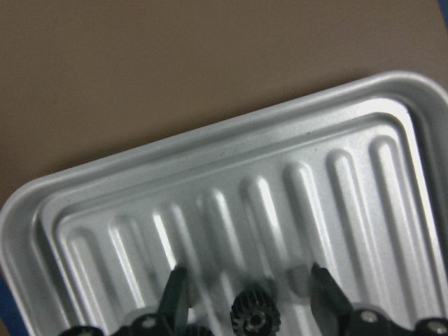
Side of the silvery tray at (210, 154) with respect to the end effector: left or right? left
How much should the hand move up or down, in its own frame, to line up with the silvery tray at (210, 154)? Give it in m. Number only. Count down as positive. -0.065
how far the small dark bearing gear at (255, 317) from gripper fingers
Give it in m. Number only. 0.017
